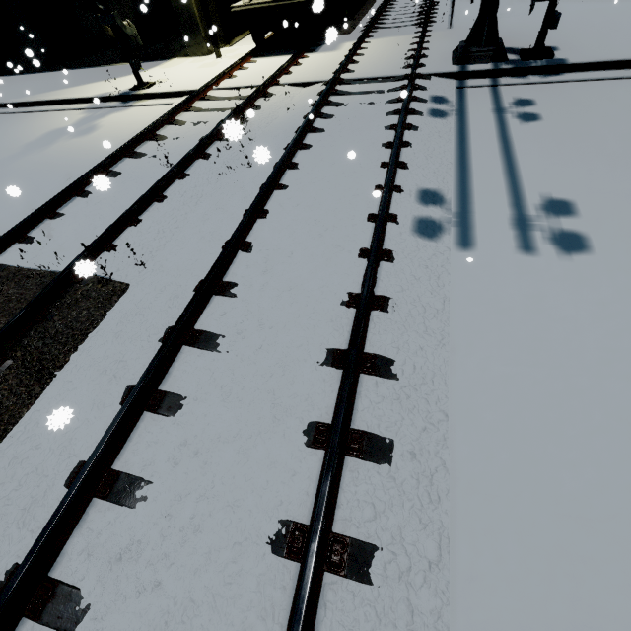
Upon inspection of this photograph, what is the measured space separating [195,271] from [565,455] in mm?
4666

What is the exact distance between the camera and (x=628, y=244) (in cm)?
408

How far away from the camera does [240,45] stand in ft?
46.9

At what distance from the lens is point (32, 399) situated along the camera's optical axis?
147 inches

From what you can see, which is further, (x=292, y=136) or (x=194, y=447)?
(x=292, y=136)

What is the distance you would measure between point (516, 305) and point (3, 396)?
6155 millimetres

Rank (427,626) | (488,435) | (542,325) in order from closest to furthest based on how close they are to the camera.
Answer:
(427,626)
(488,435)
(542,325)

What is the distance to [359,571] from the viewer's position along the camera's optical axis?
225cm

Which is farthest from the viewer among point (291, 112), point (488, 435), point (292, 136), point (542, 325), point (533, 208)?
point (291, 112)

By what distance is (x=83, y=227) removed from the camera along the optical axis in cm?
594

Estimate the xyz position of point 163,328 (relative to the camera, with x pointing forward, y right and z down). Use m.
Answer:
(3.96, -1.91, 0.17)

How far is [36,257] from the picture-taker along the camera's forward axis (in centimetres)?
550

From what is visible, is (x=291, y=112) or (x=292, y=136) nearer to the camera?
(x=292, y=136)

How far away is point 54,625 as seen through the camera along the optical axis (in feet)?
7.42

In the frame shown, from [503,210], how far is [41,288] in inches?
285

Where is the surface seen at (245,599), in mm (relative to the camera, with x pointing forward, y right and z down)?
(2232, -499, 2013)

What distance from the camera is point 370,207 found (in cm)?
501

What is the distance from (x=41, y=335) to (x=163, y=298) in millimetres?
1696

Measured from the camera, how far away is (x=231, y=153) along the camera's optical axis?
7.14 m

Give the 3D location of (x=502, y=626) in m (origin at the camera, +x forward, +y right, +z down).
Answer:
(2.11, 1.25, 2.08)

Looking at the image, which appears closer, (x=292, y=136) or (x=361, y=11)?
(x=292, y=136)

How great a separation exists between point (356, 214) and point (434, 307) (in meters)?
2.03

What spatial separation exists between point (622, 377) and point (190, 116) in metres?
10.7
